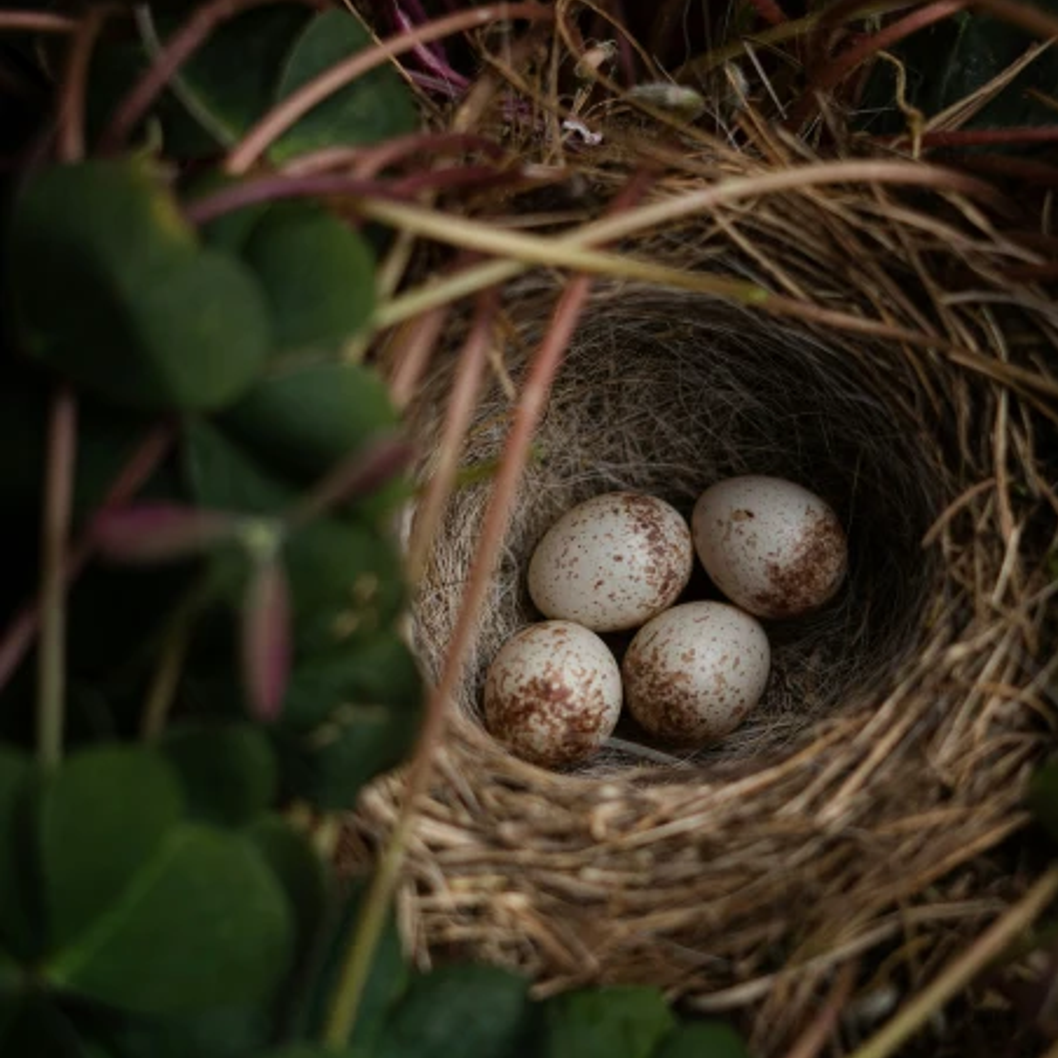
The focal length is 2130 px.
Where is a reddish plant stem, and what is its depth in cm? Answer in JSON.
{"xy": [347, 188], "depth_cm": 19.1}
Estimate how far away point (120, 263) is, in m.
0.170
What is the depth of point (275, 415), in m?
0.181
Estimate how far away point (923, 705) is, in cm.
23.7
